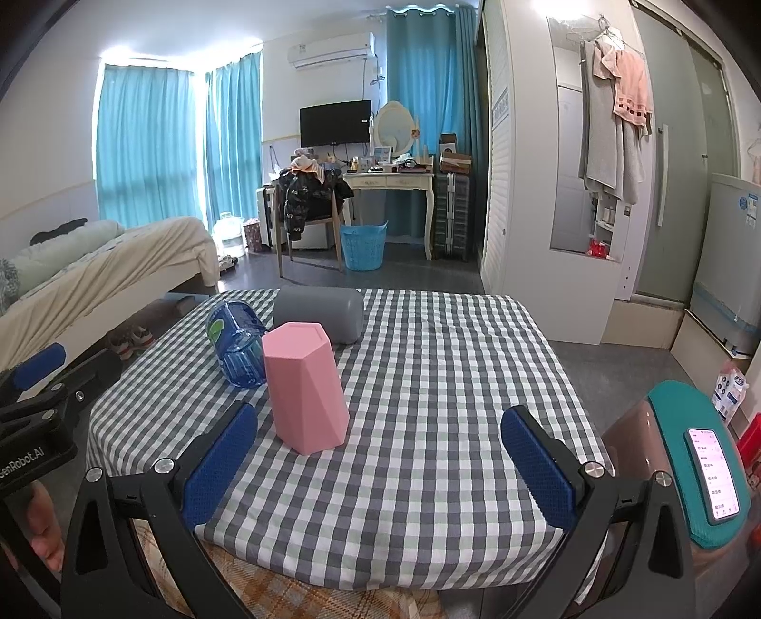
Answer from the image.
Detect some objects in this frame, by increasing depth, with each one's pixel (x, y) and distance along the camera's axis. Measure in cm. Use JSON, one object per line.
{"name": "pink vase", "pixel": [310, 414], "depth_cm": 20.6}
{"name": "blue plastic bottle", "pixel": [236, 332], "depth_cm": 26.9}
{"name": "gray cylinder", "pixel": [339, 311], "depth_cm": 33.9}
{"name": "blue wastebasket", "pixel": [363, 246], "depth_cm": 203.9}
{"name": "black monitor", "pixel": [347, 122], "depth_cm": 230.3}

